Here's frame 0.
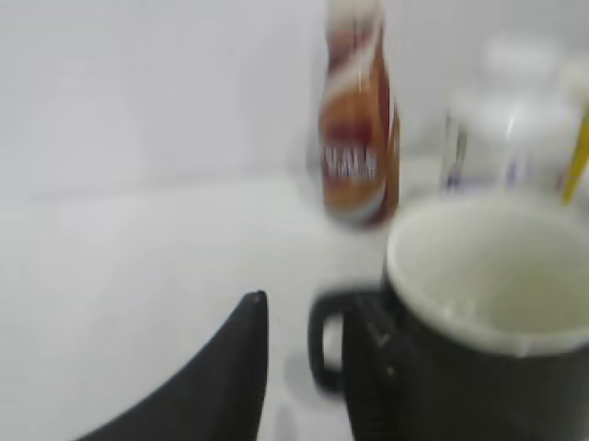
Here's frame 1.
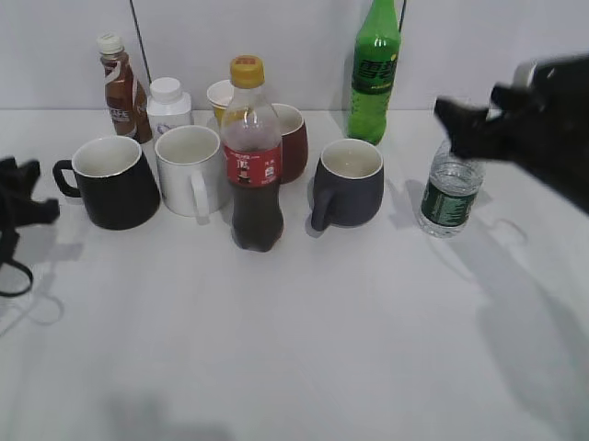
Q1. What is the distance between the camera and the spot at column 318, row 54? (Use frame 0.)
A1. 35.5 centimeters

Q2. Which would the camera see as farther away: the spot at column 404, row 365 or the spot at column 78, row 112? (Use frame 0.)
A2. The spot at column 78, row 112

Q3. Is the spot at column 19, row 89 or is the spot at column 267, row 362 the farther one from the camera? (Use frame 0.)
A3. The spot at column 19, row 89

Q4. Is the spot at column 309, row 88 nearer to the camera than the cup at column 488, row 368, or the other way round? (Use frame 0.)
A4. The cup at column 488, row 368

